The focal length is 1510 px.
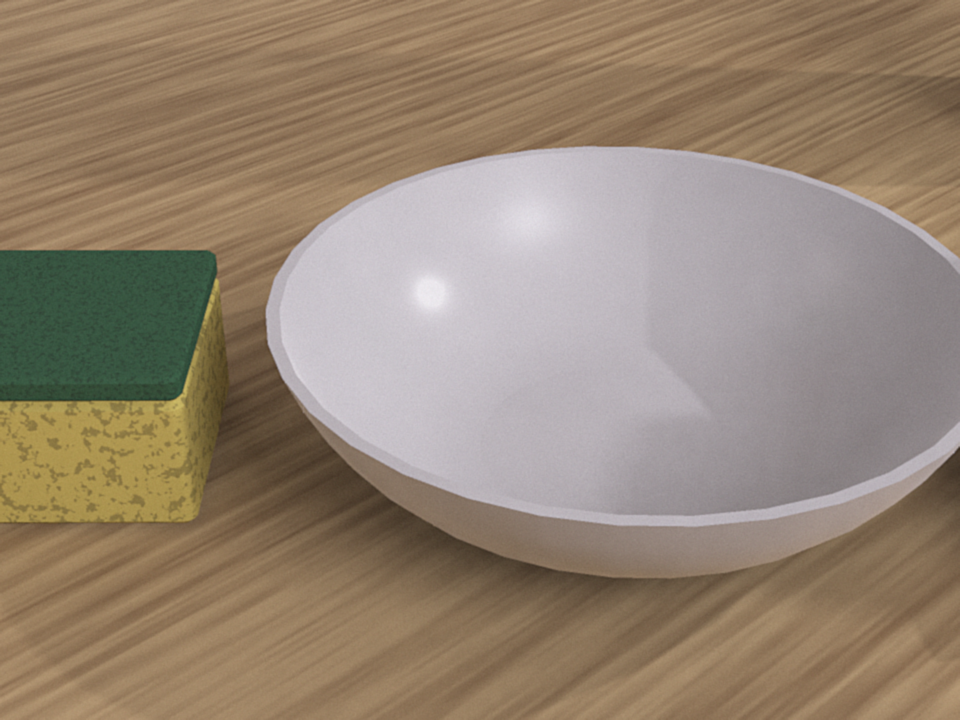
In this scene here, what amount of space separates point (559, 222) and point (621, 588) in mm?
118

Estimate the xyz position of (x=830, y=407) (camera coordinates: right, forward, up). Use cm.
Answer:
(8.4, 36.1, -1.1)

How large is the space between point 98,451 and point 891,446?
17.3 cm

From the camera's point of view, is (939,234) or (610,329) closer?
(610,329)

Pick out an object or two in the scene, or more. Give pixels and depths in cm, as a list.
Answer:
- bowl (626, 356): 39.0 cm

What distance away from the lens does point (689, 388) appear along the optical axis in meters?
0.378

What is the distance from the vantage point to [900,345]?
35.6 cm

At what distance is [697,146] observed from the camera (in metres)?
0.509

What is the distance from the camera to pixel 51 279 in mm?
352

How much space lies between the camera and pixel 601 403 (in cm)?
37.3

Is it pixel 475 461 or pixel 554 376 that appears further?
pixel 554 376

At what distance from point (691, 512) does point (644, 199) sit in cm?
10.1

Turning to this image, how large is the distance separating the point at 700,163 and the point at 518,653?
6.05 inches

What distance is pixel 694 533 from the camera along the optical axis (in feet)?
0.889

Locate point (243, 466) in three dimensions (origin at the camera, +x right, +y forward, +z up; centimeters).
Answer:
(-5.6, 35.7, -2.5)

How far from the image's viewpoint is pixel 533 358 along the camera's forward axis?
0.389 m

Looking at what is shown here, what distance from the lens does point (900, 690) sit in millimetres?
296

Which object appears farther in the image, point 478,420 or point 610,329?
point 610,329
